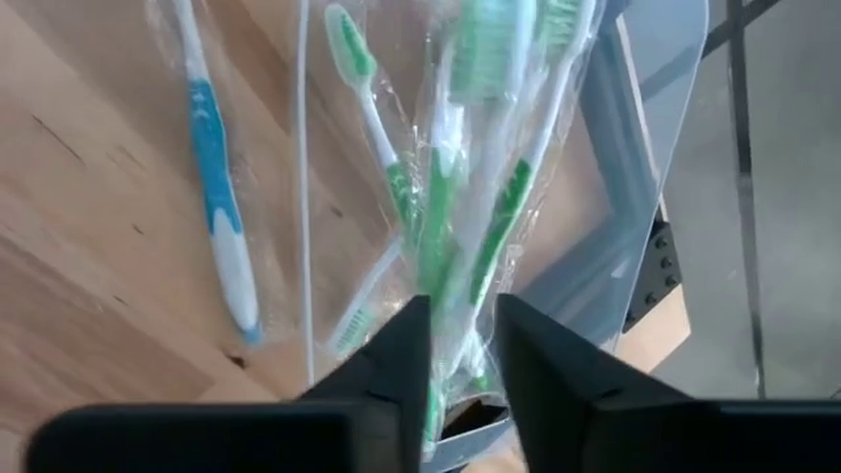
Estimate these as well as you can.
Which side should the gripper move toward to decrease its distance from the green-bristled toothbrush at (355, 59)? left
Going from the blue toothbrush at (229, 242) to the green-bristled toothbrush at (355, 59), what are the camera-frame left/right, up/down and forward/back distances? (in centimetres) Positive means right and down and forward. [5.4, -6.8, -1.5]
